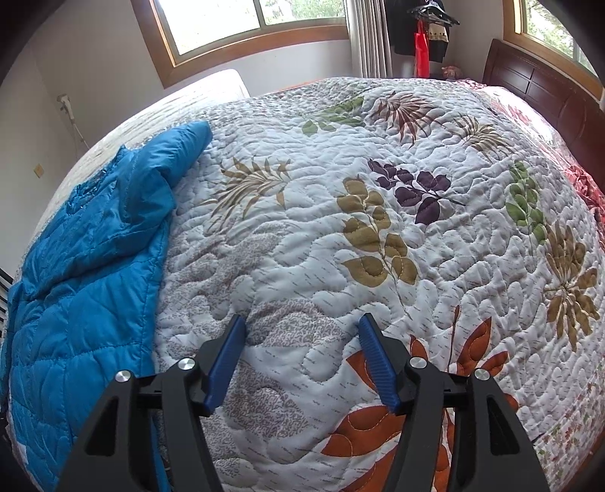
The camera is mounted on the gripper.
Q1. Tell me the distance between the camera and the point at (203, 102). I need it in millimeters. Leave out the unit.
A1. 424

Q2. Tell me the distance between the camera and the bed at pixel (378, 226). I need it in millimeters. Leave out the unit.
A2. 157

Q3. Tell me the distance between the camera and the point at (194, 128). I need it in millimeters. Leave out the unit.
A3. 206

Q4. Tell me the distance between the camera and the point at (329, 142). I need it in millimeters. Leave out the unit.
A4. 230

Q5. Tell me the distance between the camera and the point at (374, 69). I need it in millimeters. Leave out the unit.
A5. 1305

Q6. Tell me the distance between the camera and the point at (350, 72). I need it in millimeters. Leave out the unit.
A6. 1416

